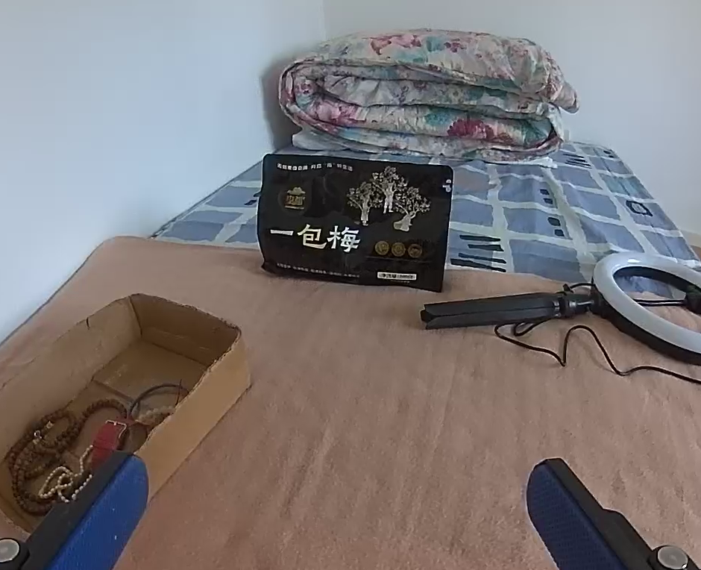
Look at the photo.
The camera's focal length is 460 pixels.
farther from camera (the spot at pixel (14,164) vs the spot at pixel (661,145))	the spot at pixel (661,145)
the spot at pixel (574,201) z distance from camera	88cm
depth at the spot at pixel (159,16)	70cm
